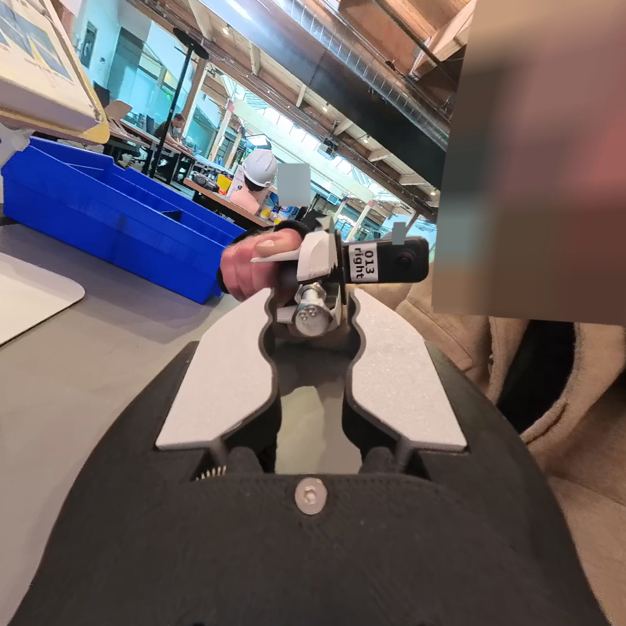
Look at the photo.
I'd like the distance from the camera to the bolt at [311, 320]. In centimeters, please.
About 12.2cm from the camera.
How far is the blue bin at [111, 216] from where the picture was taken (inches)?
I'd say 13.5in.
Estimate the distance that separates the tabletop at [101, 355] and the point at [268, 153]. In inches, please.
It comes to 66.5in.
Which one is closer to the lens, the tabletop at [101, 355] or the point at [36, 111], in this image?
Looks like the point at [36, 111].
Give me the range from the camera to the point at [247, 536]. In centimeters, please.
It's 4.4cm away.
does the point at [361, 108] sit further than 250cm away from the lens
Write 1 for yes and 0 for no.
1
